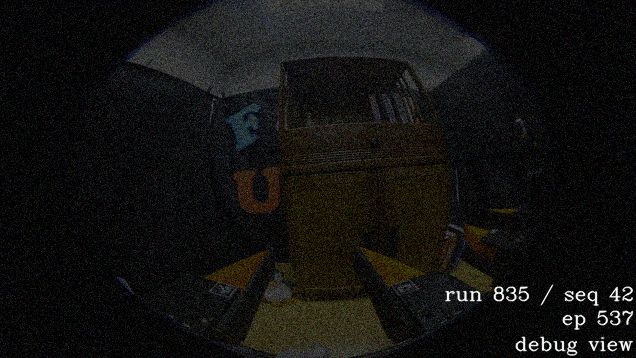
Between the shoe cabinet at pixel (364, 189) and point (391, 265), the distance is 328 millimeters.
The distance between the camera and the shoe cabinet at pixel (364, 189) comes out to 414 millimeters.
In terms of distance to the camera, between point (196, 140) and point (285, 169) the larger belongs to point (196, 140).
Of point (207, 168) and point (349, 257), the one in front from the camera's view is point (349, 257).
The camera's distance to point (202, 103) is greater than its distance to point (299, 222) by 284 millimeters.
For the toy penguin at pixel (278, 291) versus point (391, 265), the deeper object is the toy penguin at pixel (278, 291).
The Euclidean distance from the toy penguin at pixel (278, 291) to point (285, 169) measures 494 millimeters.
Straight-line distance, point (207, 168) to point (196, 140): 203 millimeters.
